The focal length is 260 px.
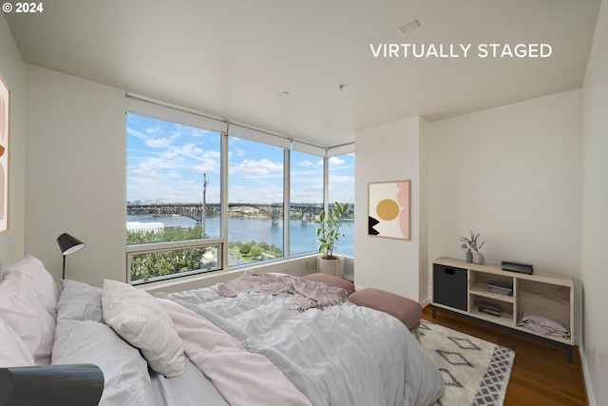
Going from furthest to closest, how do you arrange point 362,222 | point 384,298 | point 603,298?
point 362,222
point 384,298
point 603,298

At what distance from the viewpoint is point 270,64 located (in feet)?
7.20

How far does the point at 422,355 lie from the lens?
5.73 feet

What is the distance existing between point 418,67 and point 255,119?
7.12 feet

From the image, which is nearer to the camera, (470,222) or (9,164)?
(9,164)

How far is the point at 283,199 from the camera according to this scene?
462 cm

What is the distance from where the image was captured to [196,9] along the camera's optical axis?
1610mm

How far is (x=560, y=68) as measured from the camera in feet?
7.26

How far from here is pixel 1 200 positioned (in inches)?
60.4

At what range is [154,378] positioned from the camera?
1.09 m

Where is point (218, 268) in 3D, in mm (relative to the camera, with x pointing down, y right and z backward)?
(926, -1215, -3625)

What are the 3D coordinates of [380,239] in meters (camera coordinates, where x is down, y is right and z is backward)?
(0.53, 1.12, -3.77)

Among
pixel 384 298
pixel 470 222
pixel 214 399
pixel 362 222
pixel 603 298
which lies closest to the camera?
pixel 214 399

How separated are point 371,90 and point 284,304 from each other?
2.23 m

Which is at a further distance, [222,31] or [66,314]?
[222,31]

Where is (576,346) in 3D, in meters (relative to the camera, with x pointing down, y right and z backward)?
(1.39, 2.63, -2.48)

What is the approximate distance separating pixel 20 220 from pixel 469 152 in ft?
15.3

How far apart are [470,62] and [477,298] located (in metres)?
2.62

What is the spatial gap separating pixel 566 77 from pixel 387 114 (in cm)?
165

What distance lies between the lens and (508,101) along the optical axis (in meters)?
2.88

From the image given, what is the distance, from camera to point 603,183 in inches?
61.9

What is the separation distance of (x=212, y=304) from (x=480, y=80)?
3.06 meters

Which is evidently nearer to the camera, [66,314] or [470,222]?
[66,314]
